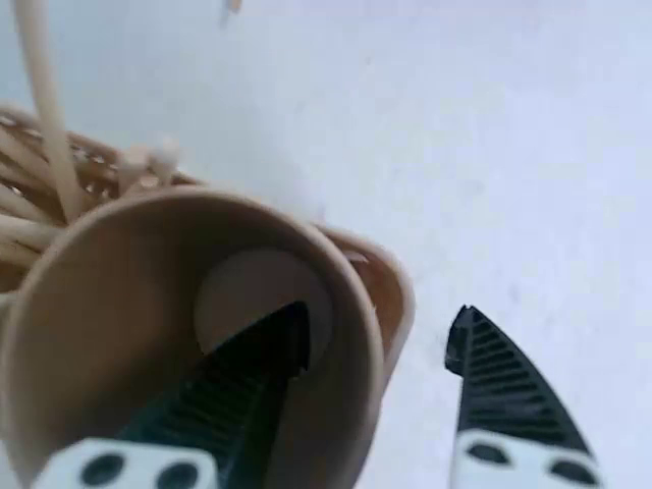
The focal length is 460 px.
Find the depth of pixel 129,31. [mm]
About 268 millimetres

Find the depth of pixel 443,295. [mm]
About 277 millimetres

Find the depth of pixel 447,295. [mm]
About 277 millimetres

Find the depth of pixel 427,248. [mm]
About 276 millimetres

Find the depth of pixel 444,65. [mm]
About 278 millimetres

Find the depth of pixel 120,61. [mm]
About 268 millimetres

